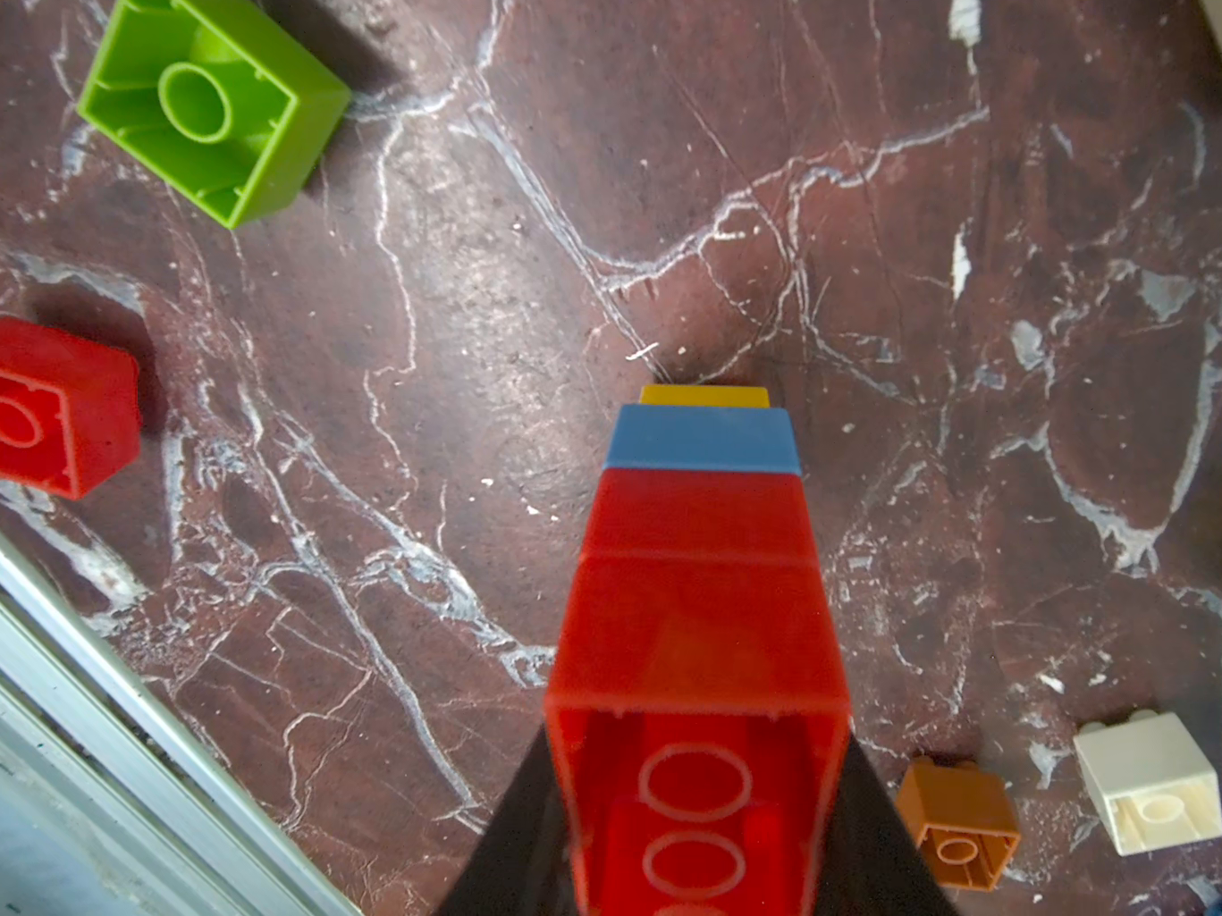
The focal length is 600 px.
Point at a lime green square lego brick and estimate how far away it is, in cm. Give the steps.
Location: (206, 95)
Edges: (147, 165), (264, 14)
Apparent size = sqrt((264 - 147)^2 + (165 - 14)^2) = 191 px
Actual size: about 3.6 cm
Depth = focal length * actual size / apparent size = 600 * 3.6 / 191 = 11.3 cm
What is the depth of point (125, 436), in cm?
16.2
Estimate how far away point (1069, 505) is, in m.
0.17
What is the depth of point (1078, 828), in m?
0.23
